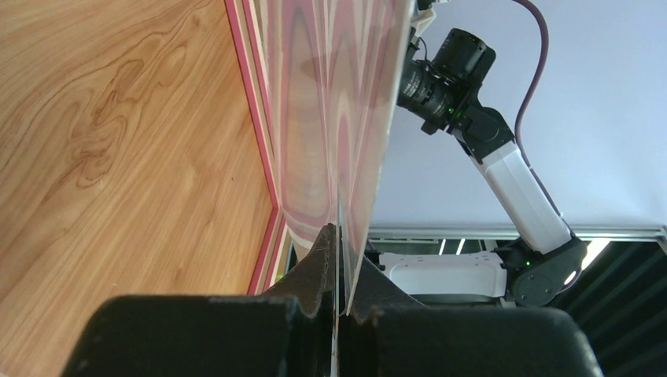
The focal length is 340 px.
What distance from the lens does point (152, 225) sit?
198mm

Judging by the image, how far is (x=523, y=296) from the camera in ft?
1.658

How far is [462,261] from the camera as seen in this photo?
21.03 inches

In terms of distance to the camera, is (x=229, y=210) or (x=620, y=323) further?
(x=620, y=323)

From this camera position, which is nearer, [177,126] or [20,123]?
[20,123]

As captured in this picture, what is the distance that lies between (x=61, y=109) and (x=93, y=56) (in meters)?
0.033

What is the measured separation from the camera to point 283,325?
3.2 centimetres

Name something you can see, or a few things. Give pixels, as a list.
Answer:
- thin clear sheet (338, 118)

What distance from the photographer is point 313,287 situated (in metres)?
0.081

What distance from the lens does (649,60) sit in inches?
23.44

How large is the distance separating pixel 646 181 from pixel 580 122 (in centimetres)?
28.1

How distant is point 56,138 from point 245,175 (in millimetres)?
217

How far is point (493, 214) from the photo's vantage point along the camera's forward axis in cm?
90.8

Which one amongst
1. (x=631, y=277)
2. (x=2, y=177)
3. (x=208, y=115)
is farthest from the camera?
(x=631, y=277)

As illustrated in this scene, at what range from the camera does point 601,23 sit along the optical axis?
556mm

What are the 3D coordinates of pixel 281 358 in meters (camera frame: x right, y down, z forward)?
(-0.005, 0.015, 0.030)

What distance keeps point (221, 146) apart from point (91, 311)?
6.70 inches

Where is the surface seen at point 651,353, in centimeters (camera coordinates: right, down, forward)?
(239.0, 123.6, 258.4)
